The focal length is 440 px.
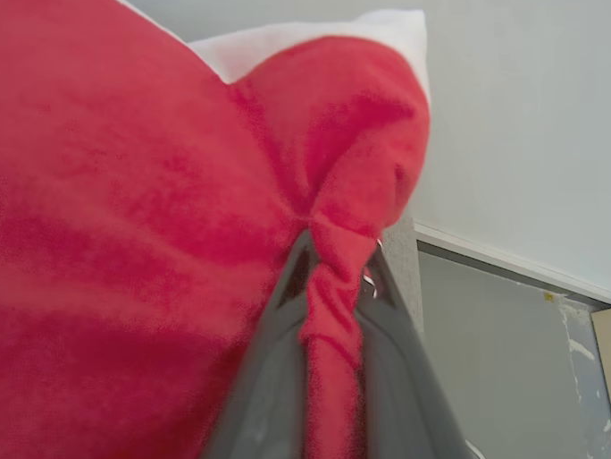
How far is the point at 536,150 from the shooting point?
44.3 centimetres

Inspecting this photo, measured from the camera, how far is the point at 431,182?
1.676ft

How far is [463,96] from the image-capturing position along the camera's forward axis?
398mm

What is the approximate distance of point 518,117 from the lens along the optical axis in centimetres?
41.1

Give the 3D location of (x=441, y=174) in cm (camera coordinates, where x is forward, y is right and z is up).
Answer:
(49.6, 15.9, 6.4)

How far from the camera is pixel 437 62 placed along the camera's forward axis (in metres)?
0.373

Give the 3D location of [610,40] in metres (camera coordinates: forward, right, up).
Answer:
(0.331, 0.249, 0.155)

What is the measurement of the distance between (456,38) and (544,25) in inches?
2.73

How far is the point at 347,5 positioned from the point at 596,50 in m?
0.211

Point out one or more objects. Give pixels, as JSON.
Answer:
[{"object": "red garment", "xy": [47, 231]}]

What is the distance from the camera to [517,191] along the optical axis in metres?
0.503

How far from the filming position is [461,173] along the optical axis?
48.9 cm

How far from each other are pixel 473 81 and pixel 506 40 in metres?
0.047

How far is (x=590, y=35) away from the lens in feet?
1.082
